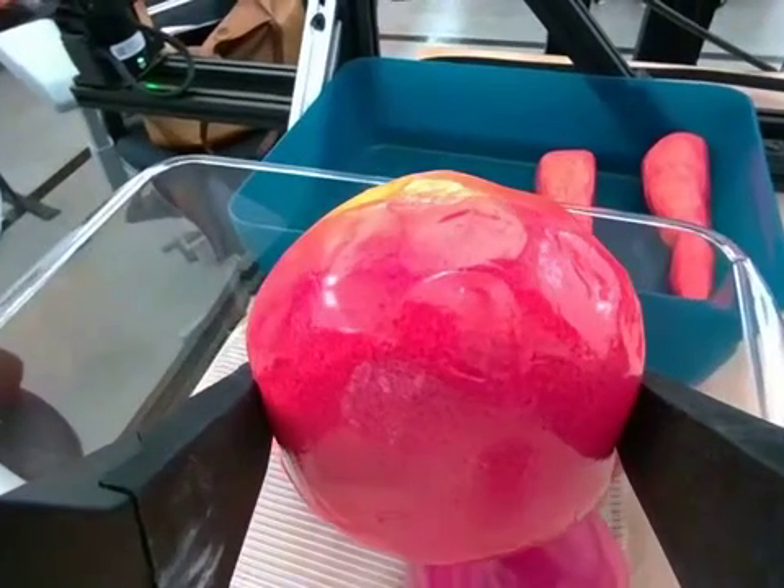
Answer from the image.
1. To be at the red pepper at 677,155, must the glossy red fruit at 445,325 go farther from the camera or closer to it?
Farther
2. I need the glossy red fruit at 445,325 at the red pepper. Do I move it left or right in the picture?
Right
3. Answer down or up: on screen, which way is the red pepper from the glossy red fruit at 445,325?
Up
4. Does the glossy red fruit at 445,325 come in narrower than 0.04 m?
No
